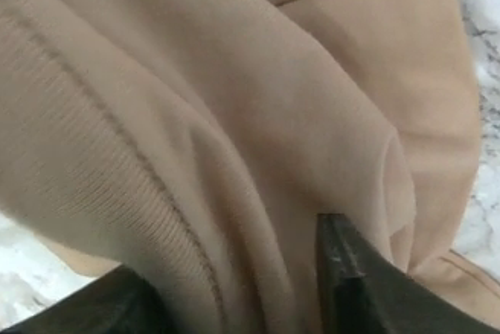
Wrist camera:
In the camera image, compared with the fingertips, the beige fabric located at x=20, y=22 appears higher.
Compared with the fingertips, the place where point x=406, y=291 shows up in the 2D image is lower.
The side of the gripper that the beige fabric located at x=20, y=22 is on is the left.
